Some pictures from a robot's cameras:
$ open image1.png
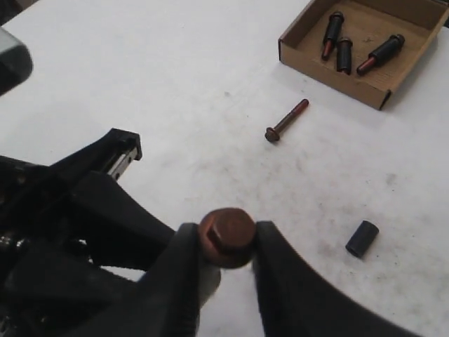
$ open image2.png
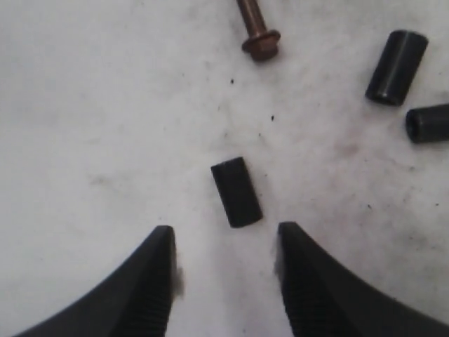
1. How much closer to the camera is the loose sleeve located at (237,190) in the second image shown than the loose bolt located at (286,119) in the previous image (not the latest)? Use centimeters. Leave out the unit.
24.8
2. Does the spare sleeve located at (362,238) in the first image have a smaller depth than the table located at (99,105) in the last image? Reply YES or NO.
NO
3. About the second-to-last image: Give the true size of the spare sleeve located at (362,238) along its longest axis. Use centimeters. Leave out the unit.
3.7
